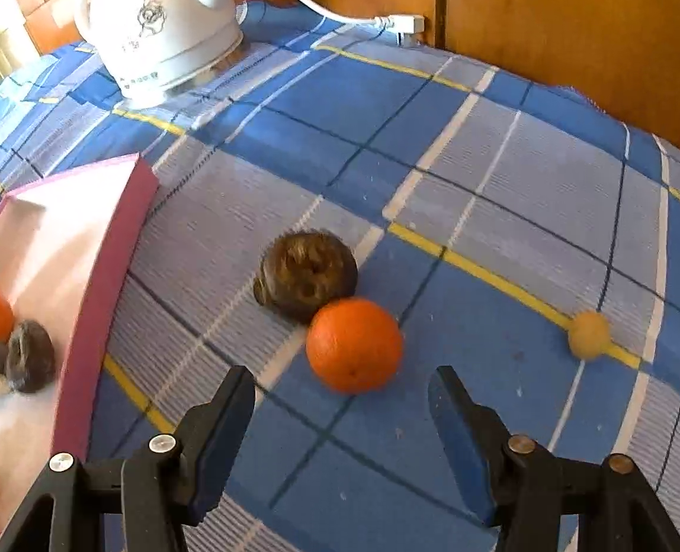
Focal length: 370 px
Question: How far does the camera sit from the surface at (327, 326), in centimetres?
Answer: Its depth is about 14cm.

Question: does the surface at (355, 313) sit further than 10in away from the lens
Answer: No.

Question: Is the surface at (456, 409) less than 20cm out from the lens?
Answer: Yes.

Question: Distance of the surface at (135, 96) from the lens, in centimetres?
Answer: About 30cm.

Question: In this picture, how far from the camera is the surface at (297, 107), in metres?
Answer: 0.26m or so.

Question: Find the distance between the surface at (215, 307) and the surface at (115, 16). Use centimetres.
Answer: About 29cm apart.

